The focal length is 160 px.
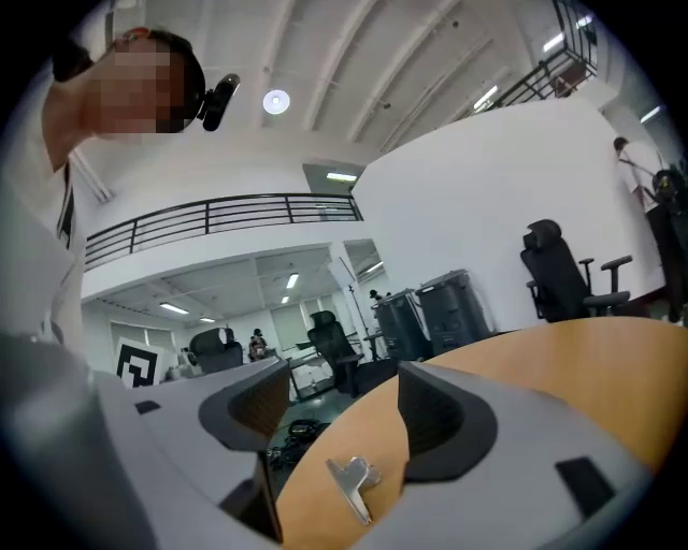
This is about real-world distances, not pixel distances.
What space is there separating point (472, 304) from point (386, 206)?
2138 mm

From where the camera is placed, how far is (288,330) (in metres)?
5.529

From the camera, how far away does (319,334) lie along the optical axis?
5.040 feet

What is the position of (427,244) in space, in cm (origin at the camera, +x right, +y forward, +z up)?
(126.4, 224.7, 54.3)

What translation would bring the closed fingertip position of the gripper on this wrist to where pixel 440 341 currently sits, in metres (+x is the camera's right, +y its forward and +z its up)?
(1.100, 1.504, -0.625)

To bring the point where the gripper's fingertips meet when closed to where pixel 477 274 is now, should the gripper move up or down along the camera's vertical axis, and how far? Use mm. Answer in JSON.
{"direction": "up", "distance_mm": 131}

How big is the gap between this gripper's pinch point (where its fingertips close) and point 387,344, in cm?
247.1

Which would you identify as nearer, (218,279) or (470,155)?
(470,155)

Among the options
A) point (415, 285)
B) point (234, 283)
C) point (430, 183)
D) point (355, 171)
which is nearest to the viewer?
point (430, 183)

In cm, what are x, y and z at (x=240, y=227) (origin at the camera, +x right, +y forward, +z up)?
(-172.9, 241.7, 90.5)

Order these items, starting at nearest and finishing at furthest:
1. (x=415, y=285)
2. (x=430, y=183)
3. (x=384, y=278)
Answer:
(x=430, y=183), (x=415, y=285), (x=384, y=278)

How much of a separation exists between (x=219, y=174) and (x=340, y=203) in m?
2.653

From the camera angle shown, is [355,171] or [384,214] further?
[355,171]

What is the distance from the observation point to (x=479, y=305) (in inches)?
58.11

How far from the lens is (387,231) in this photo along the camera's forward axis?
9.392 feet

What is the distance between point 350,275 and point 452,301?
1.220m

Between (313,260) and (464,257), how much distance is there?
300.8cm

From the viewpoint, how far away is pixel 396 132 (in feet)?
13.821

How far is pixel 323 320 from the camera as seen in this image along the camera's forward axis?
165.4 centimetres

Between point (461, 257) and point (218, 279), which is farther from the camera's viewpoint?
point (218, 279)

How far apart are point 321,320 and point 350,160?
14.789 ft

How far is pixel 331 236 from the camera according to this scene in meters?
2.883

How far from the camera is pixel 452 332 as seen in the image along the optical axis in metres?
1.476

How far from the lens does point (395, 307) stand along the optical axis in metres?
2.106

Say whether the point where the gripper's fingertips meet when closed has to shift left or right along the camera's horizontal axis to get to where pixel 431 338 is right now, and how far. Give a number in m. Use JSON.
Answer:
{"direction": "right", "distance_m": 1.048}

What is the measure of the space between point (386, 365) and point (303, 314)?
499.0cm

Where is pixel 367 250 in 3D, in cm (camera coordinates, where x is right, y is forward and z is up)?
(70.1, 461.2, 85.9)
